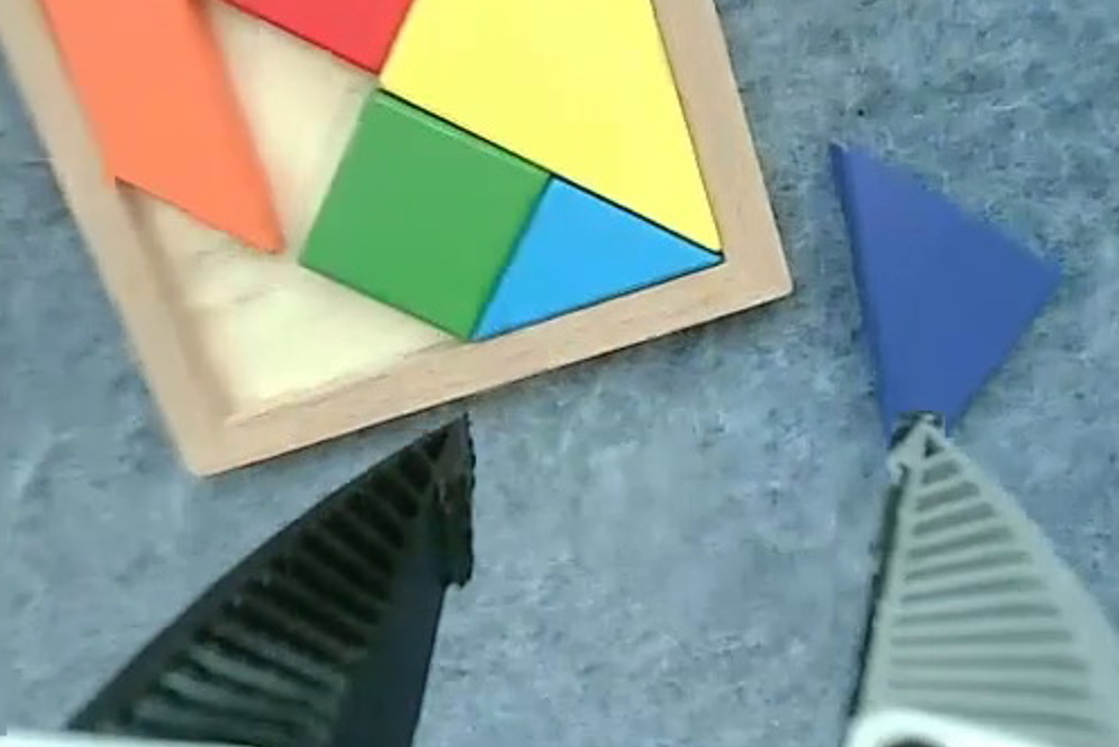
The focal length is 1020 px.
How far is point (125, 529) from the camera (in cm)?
21.4
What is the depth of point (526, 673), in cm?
21.8
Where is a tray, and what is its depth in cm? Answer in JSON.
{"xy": [186, 373], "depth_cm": 19.7}
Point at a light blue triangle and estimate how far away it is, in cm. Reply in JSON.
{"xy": [592, 260], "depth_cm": 18.6}
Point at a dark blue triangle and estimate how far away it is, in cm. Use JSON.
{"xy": [930, 292], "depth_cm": 18.3}
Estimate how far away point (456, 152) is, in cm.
18.2
